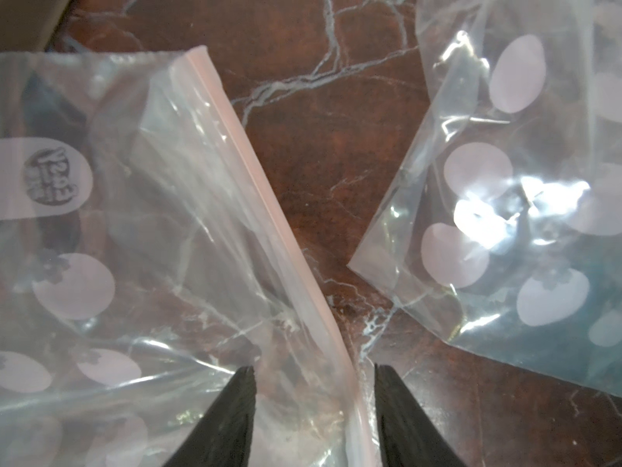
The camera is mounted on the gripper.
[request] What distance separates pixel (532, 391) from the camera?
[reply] 12.1 cm
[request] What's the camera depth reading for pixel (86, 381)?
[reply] 11.5 cm
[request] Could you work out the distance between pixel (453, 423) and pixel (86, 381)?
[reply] 16.7 cm
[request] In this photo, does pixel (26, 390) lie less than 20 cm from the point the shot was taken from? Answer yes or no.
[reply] yes
